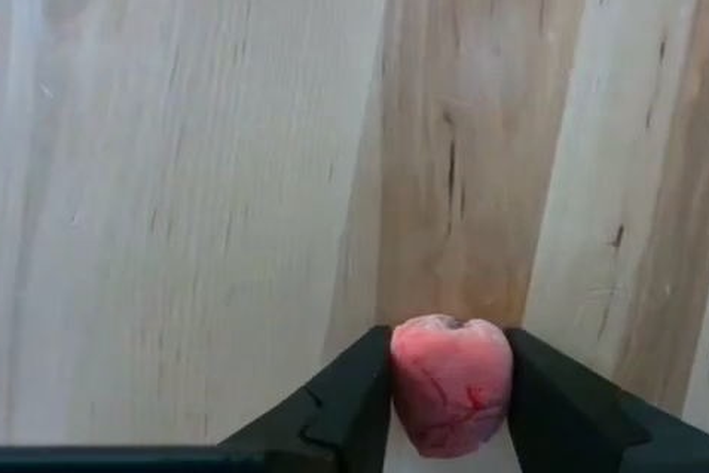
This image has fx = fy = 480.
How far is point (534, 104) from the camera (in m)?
0.107
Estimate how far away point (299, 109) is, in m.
0.104
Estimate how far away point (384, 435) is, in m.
0.091
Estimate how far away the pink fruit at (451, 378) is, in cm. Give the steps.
Actual span ≈ 2.7 cm
Endpoints: (451, 317), (451, 457)
Span in pixels = 457 − 317 = 140 px
Depth = focal length × actual span / span in pixels = 480 × 2.7 / 140 = 9.3 cm
